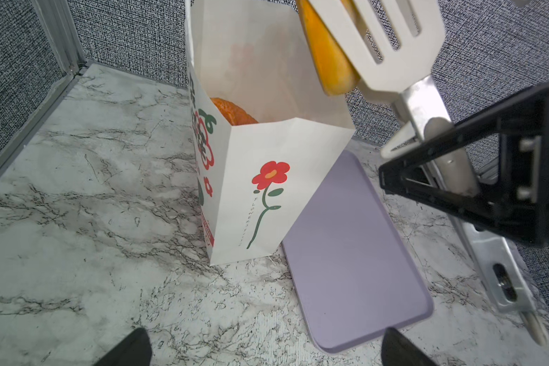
So if I just push forward from here, do I pass within 0.04m of the white paper bag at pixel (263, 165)? (Y/N)
=> Y.
Test item: indicate whether the lilac tray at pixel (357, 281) is located left or right of the gripper.
=> Right.
Along the approach direction, how far is the white paper bag past the fingertips in m?
=> 0.149m.
